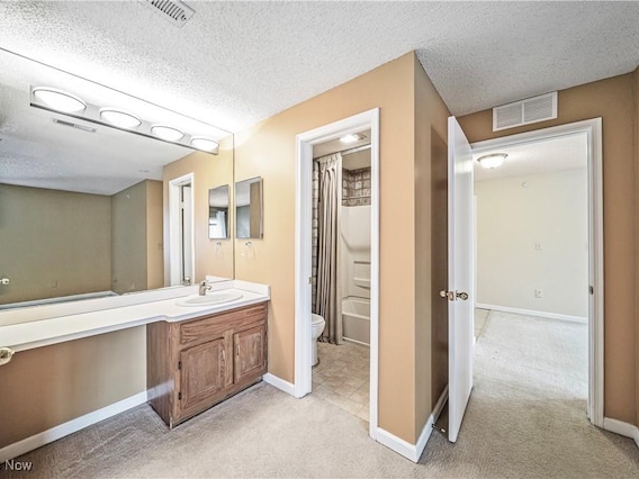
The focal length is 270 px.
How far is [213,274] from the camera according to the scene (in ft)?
8.92

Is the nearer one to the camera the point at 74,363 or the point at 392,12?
the point at 392,12

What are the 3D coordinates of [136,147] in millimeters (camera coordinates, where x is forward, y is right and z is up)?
(2257, -1485, 749)

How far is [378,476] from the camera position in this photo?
1.44 metres

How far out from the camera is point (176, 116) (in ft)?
7.85

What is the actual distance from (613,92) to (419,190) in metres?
1.56

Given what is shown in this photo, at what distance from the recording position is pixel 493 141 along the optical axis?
2180mm

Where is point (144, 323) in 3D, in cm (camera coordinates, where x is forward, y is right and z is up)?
(177, -111, -54)

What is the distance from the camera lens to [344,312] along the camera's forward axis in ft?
11.7

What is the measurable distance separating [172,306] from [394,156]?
1.92m

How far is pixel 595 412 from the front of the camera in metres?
1.77

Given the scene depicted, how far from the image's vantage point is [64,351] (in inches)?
72.4

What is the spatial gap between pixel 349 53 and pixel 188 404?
2490 mm

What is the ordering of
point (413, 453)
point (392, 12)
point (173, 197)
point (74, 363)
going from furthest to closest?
point (173, 197)
point (74, 363)
point (413, 453)
point (392, 12)

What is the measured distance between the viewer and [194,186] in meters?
2.65

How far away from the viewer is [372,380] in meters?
1.71

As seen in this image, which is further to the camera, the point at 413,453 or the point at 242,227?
the point at 242,227

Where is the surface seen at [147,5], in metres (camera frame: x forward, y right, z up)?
(1.28, -0.79, 1.09)

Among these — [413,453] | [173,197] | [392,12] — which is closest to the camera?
[392,12]

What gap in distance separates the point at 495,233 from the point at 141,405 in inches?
221

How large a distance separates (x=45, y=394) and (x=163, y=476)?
0.98m

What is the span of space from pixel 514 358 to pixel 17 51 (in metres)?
4.68

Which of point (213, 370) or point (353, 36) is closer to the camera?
point (353, 36)
